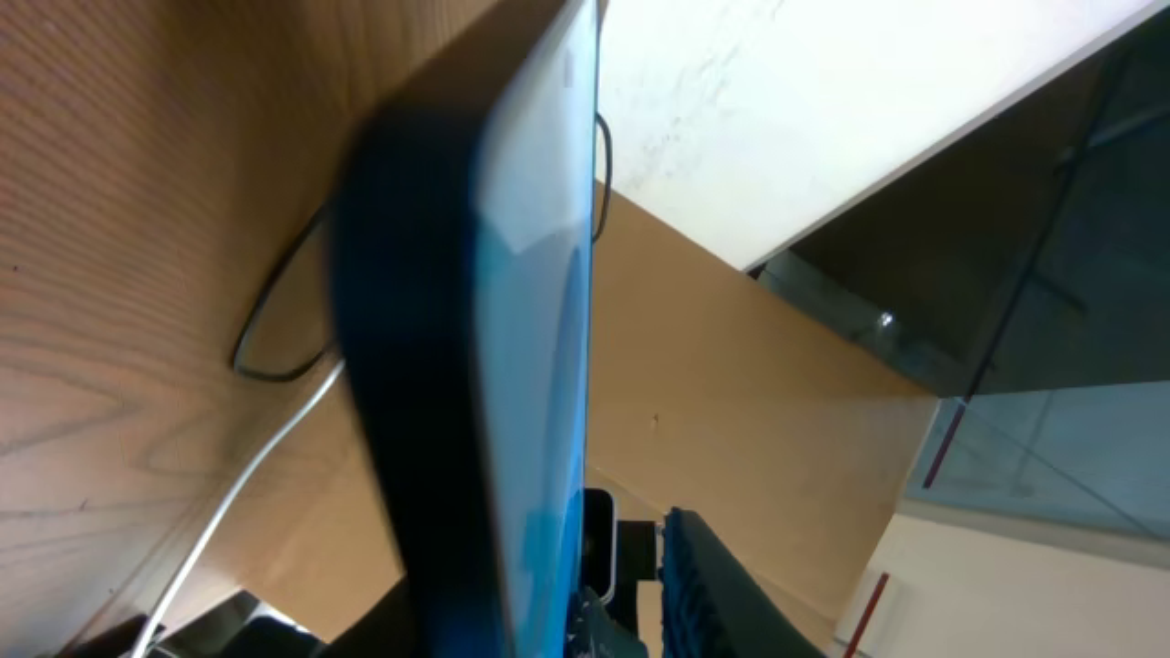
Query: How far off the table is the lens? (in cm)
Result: 15.8
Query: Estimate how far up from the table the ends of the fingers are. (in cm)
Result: 18.0
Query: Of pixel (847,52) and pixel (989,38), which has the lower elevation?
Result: pixel (847,52)
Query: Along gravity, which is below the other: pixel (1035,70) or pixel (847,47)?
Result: pixel (847,47)
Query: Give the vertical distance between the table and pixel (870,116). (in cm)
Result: 28.9
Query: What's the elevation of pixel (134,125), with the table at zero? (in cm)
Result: 0.0
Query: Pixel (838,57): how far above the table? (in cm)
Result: 22.6
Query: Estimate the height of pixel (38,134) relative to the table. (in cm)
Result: 0.0
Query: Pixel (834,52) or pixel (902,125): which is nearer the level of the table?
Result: pixel (834,52)
